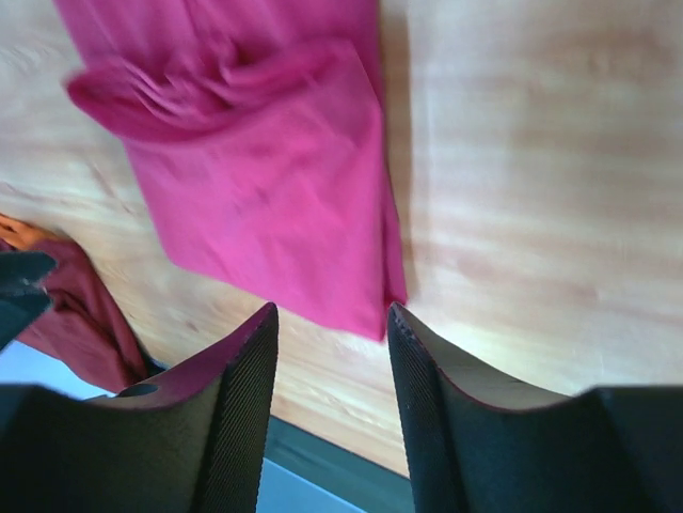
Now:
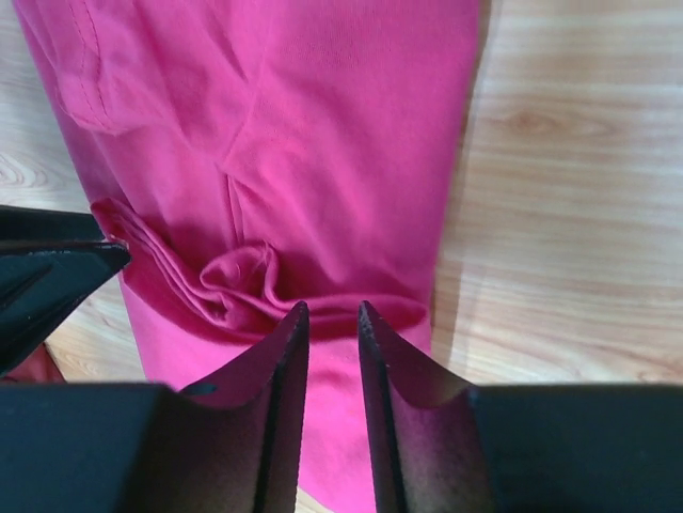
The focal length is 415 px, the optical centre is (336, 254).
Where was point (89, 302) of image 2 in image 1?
[110, 192]
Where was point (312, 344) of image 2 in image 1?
[266, 117]
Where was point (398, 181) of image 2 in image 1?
out of view
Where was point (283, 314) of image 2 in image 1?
[240, 96]
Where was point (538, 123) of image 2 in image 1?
out of view
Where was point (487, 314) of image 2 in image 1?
[431, 44]
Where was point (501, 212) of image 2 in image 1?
out of view
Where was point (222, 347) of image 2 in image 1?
[197, 149]
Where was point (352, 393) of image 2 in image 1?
[321, 175]
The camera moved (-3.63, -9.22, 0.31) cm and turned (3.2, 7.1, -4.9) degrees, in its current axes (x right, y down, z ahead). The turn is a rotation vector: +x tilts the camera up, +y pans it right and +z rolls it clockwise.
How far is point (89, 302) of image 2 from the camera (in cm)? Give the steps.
In image 1: (110, 192)
Lens distortion: small
With the camera's turn undone = (110, 192) rotated by (-3.2, -7.1, 4.9) degrees = (46, 189)
Parallax in y = 189 - 302 = -113 px
Pixels from centre = 189 - 254 = -65 px
Depth = (focal length * move down - pixels from centre * move ahead) / parallax = (415 * (-9.22) - (-65) * 0.31) / (-113) = (-3826.3 - (-20.15)) / (-113) = -3806.15 / (-113) = 33.7 cm
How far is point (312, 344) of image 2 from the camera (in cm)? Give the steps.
In image 1: (266, 117)
Lens distortion: small
With the camera's turn undone = (266, 117) rotated by (-3.2, -7.1, 4.9) degrees = (225, 131)
Parallax in y = 131 - 344 = -213 px
Pixels from centre = 131 - 254 = -123 px
Depth = (focal length * move down - pixels from centre * move ahead) / parallax = (415 * (-9.22) - (-123) * 0.31) / (-213) = (-3826.3 - (-38.13)) / (-213) = -3788.17 / (-213) = 17.8 cm
